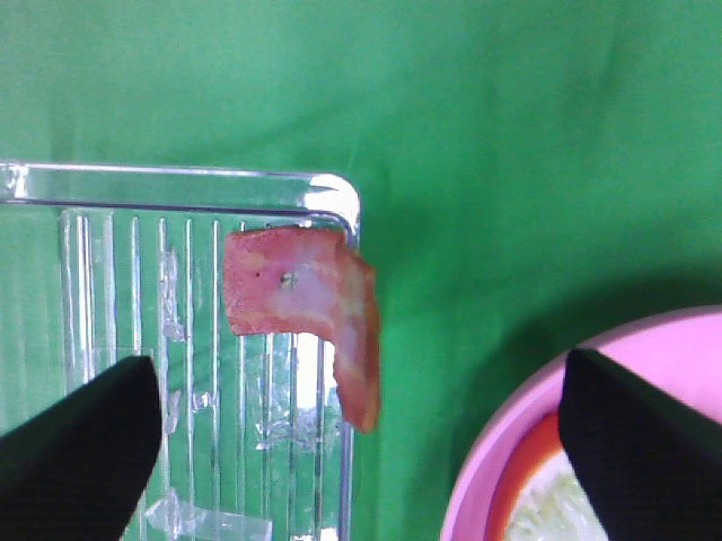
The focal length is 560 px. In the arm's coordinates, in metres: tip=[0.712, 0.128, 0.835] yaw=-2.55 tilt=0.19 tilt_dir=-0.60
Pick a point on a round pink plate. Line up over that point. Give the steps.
Round pink plate: pixel (672, 348)
Where the gripper would land: (362, 359)
Gap right in the image ≈ 0.108 m
Gap up in the image ≈ -0.017 m
Image right, in the arm's axes = (cos(yaw), sin(yaw)) = (cos(-2.55), sin(-2.55)) = (-0.830, -0.558)
Image up, in the arm's axes = (-sin(yaw), cos(yaw)) = (0.558, -0.830)
Move = gap right * image right + gap up * image up = 0.108 * (-0.830, -0.558) + (-0.017) * (0.558, -0.830) = (-0.099, -0.046) m
Target = tip + move = (0.712, 0.128) + (-0.099, -0.046) = (0.613, 0.082) m
Length of the move = sqrt((-0.099)^2 + (-0.046)^2) = 0.109 m
Lined up to begin with (within 0.02 m)? 0.109 >= 0.02, so no
